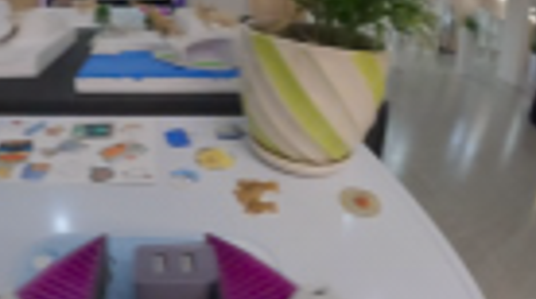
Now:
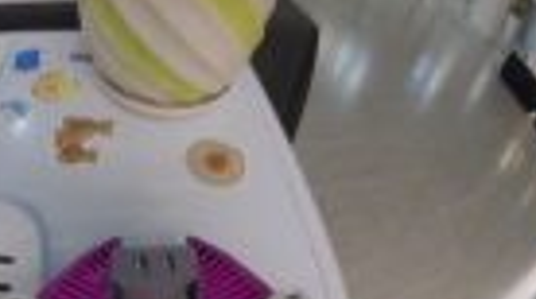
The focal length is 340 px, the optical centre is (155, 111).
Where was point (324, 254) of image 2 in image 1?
[446, 249]
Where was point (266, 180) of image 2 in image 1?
[396, 210]
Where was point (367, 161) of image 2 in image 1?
hidden
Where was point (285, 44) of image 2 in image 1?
hidden
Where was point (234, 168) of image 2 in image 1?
[374, 205]
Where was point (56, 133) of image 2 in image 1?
[235, 193]
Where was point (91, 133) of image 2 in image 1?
[263, 191]
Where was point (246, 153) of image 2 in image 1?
[379, 194]
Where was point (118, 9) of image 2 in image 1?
[299, 84]
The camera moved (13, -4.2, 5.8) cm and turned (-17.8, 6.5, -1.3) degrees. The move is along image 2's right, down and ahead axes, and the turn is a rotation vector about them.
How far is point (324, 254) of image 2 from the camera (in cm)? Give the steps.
In image 1: (446, 249)
Lens distortion: too large to triangulate
Estimated depth ≈ 21.8 cm
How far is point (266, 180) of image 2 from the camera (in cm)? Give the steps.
In image 1: (396, 210)
Lens distortion: too large to triangulate
Estimated depth ≈ 27.3 cm
